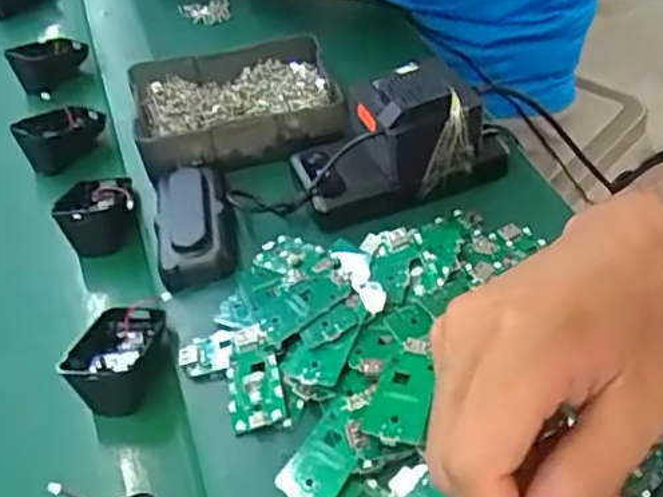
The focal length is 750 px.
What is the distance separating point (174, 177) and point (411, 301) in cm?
20.8

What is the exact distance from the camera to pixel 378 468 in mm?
393

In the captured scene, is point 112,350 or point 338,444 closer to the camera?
point 338,444

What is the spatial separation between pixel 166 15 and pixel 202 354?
0.582 meters

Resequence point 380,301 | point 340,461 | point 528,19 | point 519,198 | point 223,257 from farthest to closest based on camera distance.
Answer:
point 528,19
point 519,198
point 223,257
point 380,301
point 340,461

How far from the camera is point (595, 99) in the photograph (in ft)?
3.172

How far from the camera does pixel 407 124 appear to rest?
1.648 feet

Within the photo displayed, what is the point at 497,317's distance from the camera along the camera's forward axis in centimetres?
21.8

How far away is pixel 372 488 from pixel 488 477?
0.197 m

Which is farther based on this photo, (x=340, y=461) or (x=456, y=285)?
(x=456, y=285)

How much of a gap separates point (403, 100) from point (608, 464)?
332 mm

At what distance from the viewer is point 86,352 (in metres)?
0.463

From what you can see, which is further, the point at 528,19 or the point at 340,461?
the point at 528,19

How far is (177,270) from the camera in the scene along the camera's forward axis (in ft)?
1.668

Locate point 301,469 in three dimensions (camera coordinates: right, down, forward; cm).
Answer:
(-1.6, 11.8, 40.1)

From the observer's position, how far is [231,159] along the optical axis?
594 mm

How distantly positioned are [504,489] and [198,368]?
285 mm

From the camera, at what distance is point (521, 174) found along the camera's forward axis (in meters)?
0.569

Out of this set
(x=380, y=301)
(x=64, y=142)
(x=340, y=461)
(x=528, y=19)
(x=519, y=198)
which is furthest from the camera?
(x=528, y=19)

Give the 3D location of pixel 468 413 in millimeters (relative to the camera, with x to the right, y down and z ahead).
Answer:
(40, 48, 213)

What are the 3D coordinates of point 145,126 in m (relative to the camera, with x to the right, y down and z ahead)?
(-0.148, -0.098, 0.612)

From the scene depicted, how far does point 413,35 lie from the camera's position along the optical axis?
0.791 m

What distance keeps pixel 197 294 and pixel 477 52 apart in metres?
0.429
